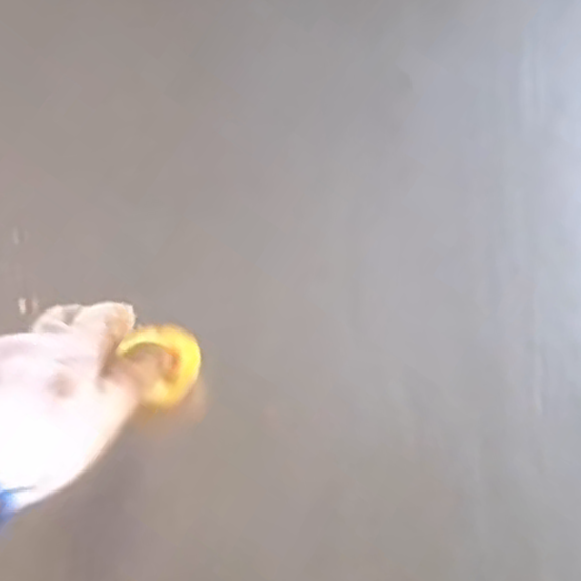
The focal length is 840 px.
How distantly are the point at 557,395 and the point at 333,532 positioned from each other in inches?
6.46

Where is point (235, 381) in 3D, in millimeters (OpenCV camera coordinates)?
(-36, 59, 552)

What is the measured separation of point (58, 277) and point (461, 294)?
280 millimetres

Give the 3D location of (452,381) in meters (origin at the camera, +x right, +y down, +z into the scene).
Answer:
(0.104, 0.058, 0.552)

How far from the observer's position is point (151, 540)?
504 millimetres

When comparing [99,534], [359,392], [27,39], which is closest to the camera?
[99,534]

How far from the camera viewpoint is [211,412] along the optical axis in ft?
1.780

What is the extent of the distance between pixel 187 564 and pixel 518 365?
24.1 centimetres

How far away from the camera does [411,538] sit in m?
0.503

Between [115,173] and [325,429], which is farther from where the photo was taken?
[115,173]

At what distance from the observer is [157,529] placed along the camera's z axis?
50.7 centimetres

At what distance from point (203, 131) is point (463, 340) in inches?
9.85

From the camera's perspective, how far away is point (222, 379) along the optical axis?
55.2 centimetres

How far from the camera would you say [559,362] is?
0.553m

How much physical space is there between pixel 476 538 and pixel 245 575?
133 millimetres

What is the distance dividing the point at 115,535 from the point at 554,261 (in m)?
0.351

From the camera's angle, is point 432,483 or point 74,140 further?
point 74,140

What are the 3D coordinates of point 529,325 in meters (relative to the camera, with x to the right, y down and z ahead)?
(0.160, 0.023, 0.571)

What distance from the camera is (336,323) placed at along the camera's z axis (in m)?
0.573

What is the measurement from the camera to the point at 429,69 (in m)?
0.695

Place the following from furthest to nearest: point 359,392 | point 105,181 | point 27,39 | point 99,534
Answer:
point 27,39 > point 105,181 > point 359,392 > point 99,534

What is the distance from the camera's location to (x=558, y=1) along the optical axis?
0.758 meters
